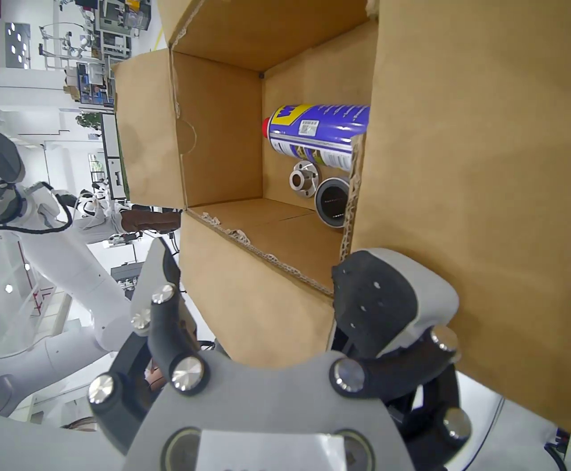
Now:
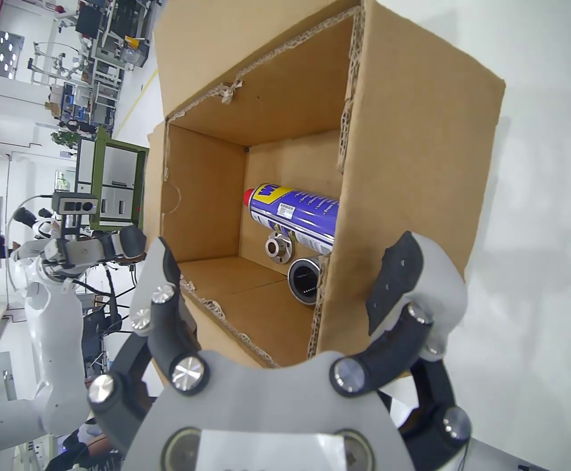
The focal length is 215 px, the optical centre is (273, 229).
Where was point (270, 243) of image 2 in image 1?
[294, 176]
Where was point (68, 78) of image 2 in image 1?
[79, 57]
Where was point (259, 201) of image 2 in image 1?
[278, 124]
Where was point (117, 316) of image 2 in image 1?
hidden
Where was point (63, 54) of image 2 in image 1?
[69, 33]
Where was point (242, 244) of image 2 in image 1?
[266, 185]
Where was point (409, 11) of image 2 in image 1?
out of view
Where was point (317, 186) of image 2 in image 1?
[345, 97]
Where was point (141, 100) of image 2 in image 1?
hidden
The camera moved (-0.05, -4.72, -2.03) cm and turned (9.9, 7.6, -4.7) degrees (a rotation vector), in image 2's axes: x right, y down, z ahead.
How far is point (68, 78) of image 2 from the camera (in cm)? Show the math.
Match in image 1: (79, 57)
Lens distortion: too large to triangulate
Depth by eye ≈ 437.0 cm
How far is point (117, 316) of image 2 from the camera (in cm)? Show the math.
Match in image 1: hidden, so can't triangulate
Depth by eye ≈ 317.1 cm
